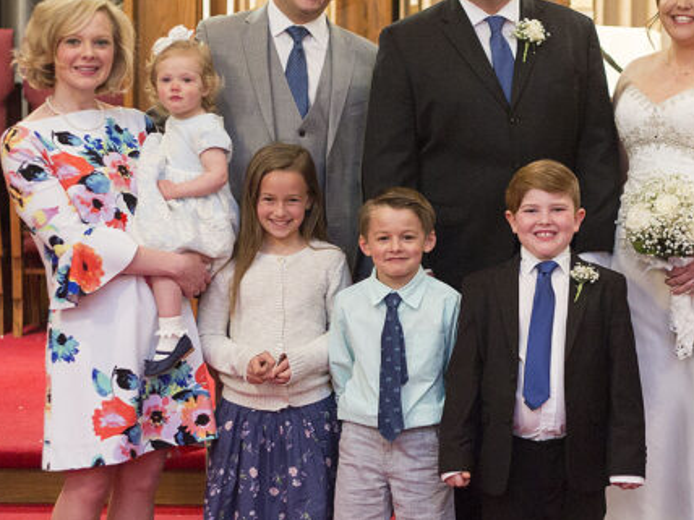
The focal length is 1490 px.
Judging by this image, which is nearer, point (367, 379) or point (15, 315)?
point (367, 379)

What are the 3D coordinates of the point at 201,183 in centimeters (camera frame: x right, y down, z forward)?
(-33, -17, 345)

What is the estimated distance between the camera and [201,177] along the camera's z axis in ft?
11.4

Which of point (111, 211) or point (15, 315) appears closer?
point (111, 211)

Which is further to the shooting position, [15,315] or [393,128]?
[15,315]

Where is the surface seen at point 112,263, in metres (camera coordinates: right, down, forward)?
(-0.51, 0.01, 3.36)

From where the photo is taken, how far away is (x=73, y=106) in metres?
3.50

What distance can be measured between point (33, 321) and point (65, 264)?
3.99m

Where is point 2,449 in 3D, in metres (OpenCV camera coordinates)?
(-0.95, 0.53, 4.23)

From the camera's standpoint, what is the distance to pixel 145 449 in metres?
3.43

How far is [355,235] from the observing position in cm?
377

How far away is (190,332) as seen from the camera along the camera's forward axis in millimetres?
3500

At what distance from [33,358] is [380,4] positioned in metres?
2.33

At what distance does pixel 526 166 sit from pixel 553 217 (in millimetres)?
217

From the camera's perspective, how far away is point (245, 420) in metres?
3.49

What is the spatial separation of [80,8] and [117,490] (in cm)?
110

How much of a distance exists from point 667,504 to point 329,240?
106cm

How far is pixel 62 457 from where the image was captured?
3.36 metres

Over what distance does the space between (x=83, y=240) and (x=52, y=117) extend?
30cm

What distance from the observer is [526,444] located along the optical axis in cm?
328

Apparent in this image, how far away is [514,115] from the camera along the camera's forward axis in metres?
3.53
